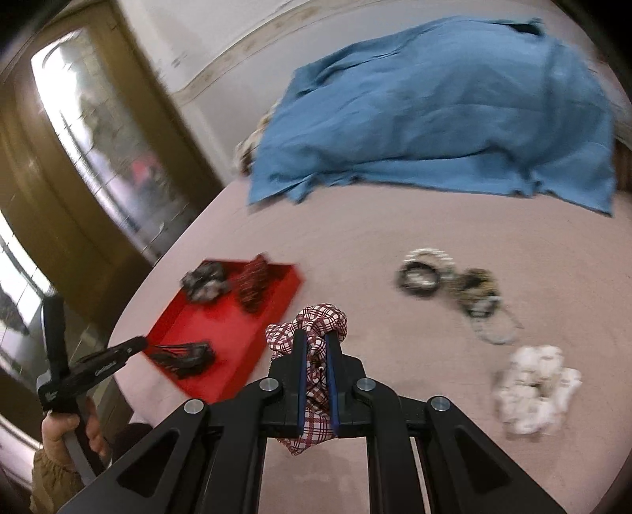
The spot at pixel (x=428, y=444) is how far from the camera? A rough figure will do. Tell me briefly.
Maybe 0.06 m.
quick q: the spot at pixel (x=412, y=293) under 0.1 m from the cam?
No
Where along the depth axis is the spot at pixel (x=270, y=95), counting from the camera? A rough figure will do. Tell me briefly.
0.81 m.
distance from camera to the spot at pixel (x=116, y=318)? A rough figure will do. Tell me briefly.
About 0.82 m.
